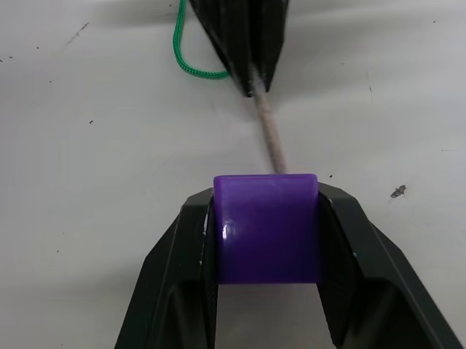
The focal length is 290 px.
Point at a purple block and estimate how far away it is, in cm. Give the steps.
Location: (266, 212)
Opposite edges: (265, 175), (268, 283)
Span in pixels = sqrt((268 - 265)**2 + (283 - 175)**2) = 108 px
Real span ~ 2.9 cm
Distance = focal length * real span / span in pixels = 290 * 2.9 / 108 = 7.8 cm
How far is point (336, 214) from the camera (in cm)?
6.9
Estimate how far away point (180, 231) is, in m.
0.070
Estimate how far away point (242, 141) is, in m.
0.109
